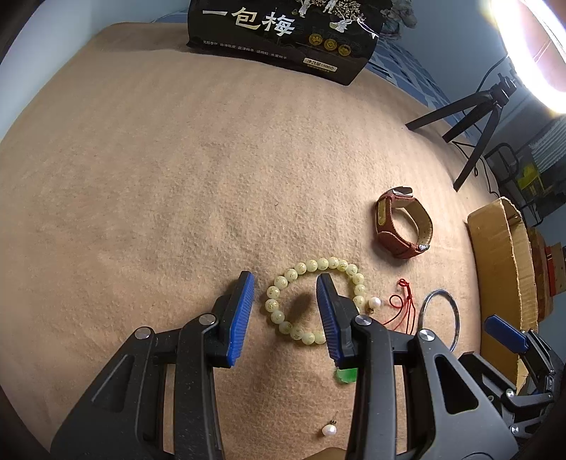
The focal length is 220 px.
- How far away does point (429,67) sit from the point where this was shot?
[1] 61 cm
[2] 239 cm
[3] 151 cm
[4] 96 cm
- [4] 96 cm
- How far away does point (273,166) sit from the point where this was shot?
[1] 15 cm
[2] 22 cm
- [1] 15 cm
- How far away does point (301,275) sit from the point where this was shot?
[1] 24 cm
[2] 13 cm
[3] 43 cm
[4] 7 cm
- [2] 13 cm
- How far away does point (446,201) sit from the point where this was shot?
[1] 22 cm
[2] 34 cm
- [1] 22 cm
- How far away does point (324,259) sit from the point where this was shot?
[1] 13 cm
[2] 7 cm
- [1] 13 cm
